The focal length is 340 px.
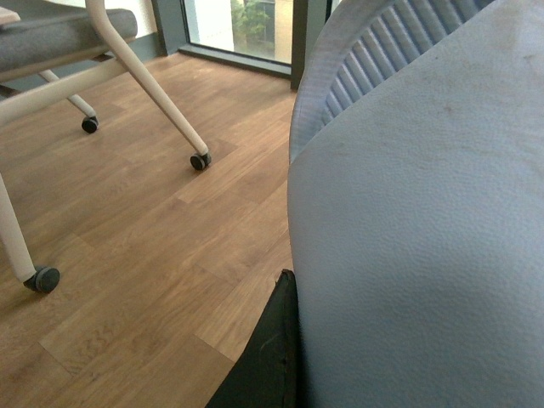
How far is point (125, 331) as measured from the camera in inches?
23.99

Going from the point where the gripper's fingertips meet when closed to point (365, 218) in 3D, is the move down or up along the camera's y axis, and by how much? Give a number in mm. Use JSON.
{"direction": "up", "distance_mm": 20}

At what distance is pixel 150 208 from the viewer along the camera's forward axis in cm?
87.1

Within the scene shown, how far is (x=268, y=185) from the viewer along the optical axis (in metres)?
0.933

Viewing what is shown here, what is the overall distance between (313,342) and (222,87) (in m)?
1.518

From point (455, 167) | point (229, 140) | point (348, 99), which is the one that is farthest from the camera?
point (229, 140)

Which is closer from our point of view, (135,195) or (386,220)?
(386,220)

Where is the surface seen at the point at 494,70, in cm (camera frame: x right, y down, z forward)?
(4.2, -2.6, 6.3)

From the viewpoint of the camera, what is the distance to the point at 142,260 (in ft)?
2.432

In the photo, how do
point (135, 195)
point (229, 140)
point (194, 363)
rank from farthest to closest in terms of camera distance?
point (229, 140) > point (135, 195) > point (194, 363)

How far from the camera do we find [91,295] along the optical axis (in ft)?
2.210

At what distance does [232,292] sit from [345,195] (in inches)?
24.57

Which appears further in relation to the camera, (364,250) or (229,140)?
(229,140)

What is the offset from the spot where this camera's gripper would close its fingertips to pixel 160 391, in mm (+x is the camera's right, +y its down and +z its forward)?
(-183, 265, 427)

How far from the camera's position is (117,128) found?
47.39 inches

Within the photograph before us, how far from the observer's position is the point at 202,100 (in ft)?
4.484

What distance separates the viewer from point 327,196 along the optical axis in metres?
0.076

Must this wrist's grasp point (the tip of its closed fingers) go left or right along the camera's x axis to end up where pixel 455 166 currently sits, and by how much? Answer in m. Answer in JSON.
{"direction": "right", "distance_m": 0.024}

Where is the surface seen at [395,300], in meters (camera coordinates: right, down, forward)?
(0.022, 0.017, 0.061)

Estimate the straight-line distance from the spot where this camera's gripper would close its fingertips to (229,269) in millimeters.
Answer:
625

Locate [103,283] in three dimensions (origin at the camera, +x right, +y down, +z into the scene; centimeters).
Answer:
(-34.6, 15.4, 69.6)

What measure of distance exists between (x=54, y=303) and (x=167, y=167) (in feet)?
1.586

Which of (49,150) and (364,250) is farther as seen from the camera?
(49,150)

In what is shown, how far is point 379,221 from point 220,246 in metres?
0.719

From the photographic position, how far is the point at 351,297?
6.6cm
